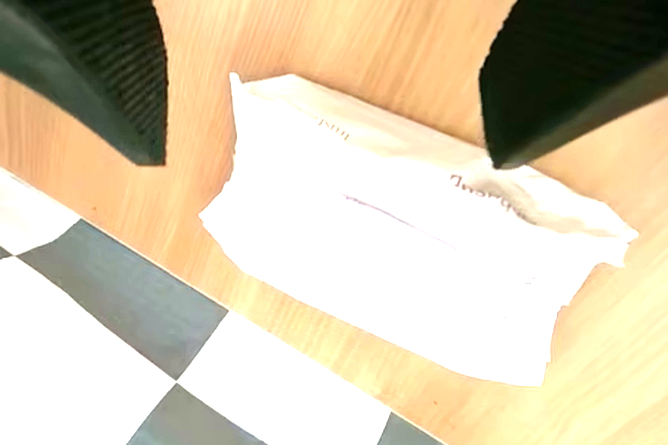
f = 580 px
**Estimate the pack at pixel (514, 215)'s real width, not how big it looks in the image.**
4.9 inches

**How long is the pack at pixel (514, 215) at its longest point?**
8.6 inches

